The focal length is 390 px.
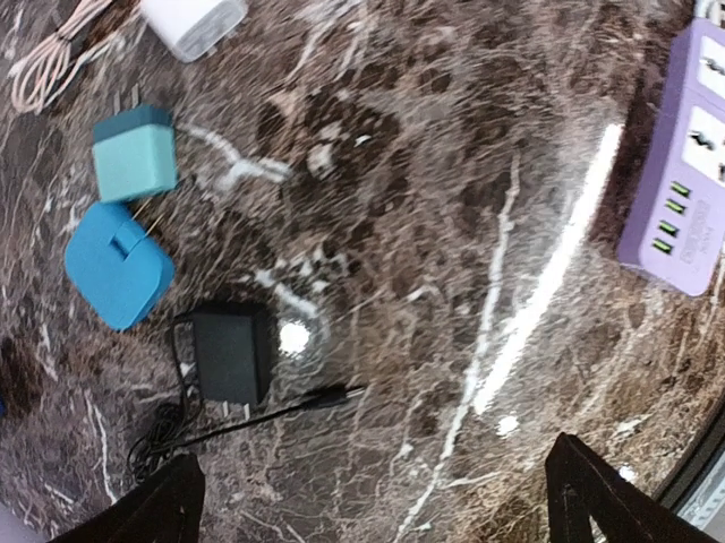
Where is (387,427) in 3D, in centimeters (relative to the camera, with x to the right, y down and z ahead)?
(2.0, 8.8, 21.1)

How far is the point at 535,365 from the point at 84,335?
0.28 metres

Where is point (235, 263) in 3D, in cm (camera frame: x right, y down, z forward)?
(-6.3, -0.5, 20.0)

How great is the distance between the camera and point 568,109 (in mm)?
173

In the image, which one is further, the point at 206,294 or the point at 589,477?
the point at 206,294

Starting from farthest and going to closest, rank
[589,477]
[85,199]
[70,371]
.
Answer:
[70,371]
[85,199]
[589,477]

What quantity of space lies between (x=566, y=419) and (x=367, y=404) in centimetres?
12.5

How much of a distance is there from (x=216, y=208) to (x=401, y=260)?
10.0 cm

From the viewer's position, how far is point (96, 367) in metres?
0.22

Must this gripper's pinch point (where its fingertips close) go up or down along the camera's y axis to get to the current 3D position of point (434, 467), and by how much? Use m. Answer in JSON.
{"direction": "down", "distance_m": 0.065}

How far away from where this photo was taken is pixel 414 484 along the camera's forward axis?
0.22 metres

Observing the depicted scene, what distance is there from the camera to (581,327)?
193mm

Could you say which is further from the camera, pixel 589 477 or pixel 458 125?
pixel 458 125

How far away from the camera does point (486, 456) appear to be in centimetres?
21.1

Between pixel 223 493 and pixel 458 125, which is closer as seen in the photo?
pixel 458 125

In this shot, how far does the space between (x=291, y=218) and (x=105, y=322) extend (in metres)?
0.14

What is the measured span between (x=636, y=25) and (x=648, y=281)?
157 mm

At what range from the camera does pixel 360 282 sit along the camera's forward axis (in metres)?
0.20

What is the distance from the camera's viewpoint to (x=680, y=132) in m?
0.14

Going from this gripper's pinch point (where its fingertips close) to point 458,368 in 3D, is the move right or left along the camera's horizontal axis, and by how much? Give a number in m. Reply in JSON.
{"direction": "right", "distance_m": 0.055}

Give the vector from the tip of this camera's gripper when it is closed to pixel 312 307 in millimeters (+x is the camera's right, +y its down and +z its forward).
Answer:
(-24, -36, 109)

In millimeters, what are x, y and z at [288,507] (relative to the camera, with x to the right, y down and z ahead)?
(-44, 159, 228)

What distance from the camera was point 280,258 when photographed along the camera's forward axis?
0.20 metres

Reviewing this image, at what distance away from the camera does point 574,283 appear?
18.9 centimetres

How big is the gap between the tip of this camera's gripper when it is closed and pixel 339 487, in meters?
0.15

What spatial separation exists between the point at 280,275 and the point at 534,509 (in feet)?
0.77

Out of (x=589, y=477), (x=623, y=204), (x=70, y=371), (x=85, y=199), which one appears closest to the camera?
(x=589, y=477)
